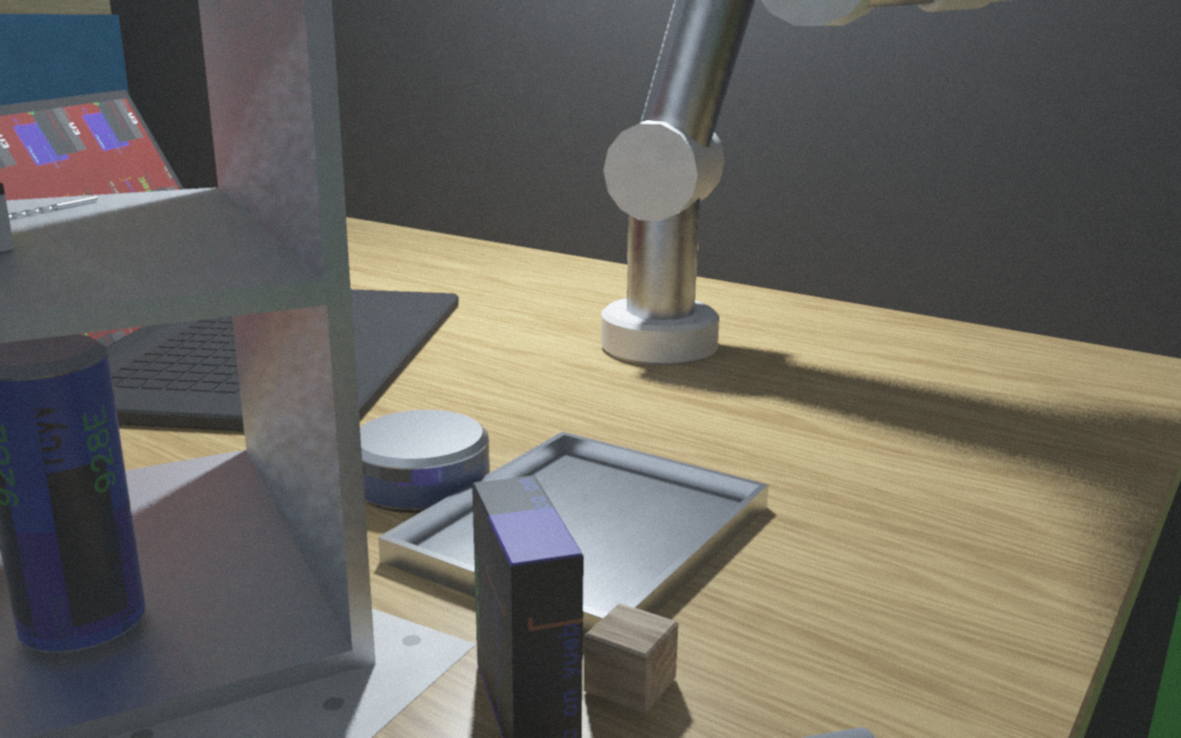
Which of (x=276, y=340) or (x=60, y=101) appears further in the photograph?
(x=60, y=101)

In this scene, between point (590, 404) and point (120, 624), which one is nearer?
point (120, 624)

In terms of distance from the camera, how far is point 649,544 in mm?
564

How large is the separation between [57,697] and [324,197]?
234 mm

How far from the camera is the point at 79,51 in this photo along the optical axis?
5.306 ft

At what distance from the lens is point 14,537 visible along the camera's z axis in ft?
1.401

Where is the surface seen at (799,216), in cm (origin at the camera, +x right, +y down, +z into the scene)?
(21.8, -15.9, 106.7)

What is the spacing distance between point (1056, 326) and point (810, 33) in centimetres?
36.7

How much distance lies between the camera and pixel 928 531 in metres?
0.589

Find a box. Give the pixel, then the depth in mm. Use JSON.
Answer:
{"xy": [528, 610], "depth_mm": 377}

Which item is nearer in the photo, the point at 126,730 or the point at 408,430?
the point at 126,730

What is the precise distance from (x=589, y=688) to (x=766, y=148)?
0.750 meters

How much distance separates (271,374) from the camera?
537 millimetres

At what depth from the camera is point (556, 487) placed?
2.070 ft

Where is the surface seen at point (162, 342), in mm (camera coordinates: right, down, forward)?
(-360, -22, 863)

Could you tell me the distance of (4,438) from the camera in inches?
16.19

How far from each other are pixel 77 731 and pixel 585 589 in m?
0.233

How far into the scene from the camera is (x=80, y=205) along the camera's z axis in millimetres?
546
